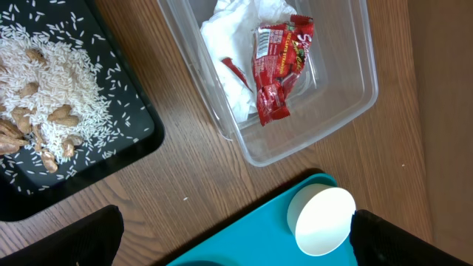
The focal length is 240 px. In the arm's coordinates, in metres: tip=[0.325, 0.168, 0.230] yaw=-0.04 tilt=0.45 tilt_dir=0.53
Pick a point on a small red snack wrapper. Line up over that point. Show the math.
Small red snack wrapper: pixel (283, 40)
Going straight down, the gripper lands at: (168, 122)
Error right in the image: about 0.121 m
Error up in the image: about 0.098 m
Image right, in the arm's axes = (cos(yaw), sin(yaw)) = (cos(-0.04), sin(-0.04)) = (0.999, -0.040)
Image up, in the arm's axes = (-sin(yaw), cos(yaw)) = (0.040, 0.999)
Move = error right * image right + error up * image up = 0.121 * (0.999, -0.040) + 0.098 * (0.040, 0.999) = (0.125, 0.093) m
Goal = tip + move = (0.325, 0.168) + (0.125, 0.093) = (0.450, 0.261) m
Length of the move = sqrt(0.125^2 + 0.093^2) = 0.156 m
Lined up to begin with (within 0.02 m)? 0.156 >= 0.02, so no
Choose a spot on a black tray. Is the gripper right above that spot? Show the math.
Black tray: pixel (43, 189)
Going straight down, the gripper lands at: (168, 122)
Error right in the image: about -0.145 m
Error up in the image: about -0.070 m
Image right, in the arm's axes = (cos(yaw), sin(yaw)) = (cos(-0.04), sin(-0.04)) = (0.999, -0.040)
Image up, in the arm's axes = (-sin(yaw), cos(yaw)) = (0.040, 0.999)
Move = error right * image right + error up * image up = -0.145 * (0.999, -0.040) + (-0.070) * (0.040, 0.999) = (-0.148, -0.064) m
Goal = tip + move = (0.325, 0.168) + (-0.148, -0.064) = (0.177, 0.104) m
Length of the move = sqrt((-0.148)^2 + (-0.064)^2) = 0.161 m
Lined up (within 0.02 m)? 0.161 >= 0.02, so no
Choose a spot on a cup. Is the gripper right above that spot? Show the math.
Cup: pixel (321, 210)
Going straight down, the gripper lands at: (168, 122)
Error right in the image: about 0.220 m
Error up in the image: about -0.147 m
Image right, in the arm's axes = (cos(yaw), sin(yaw)) = (cos(-0.04), sin(-0.04)) = (0.999, -0.040)
Image up, in the arm's axes = (-sin(yaw), cos(yaw)) = (0.040, 0.999)
Move = error right * image right + error up * image up = 0.220 * (0.999, -0.040) + (-0.147) * (0.040, 0.999) = (0.214, -0.156) m
Goal = tip + move = (0.325, 0.168) + (0.214, -0.156) = (0.539, 0.012) m
Length of the move = sqrt(0.214^2 + (-0.156)^2) = 0.265 m
Lined up (within 0.02 m)? 0.265 >= 0.02, so no
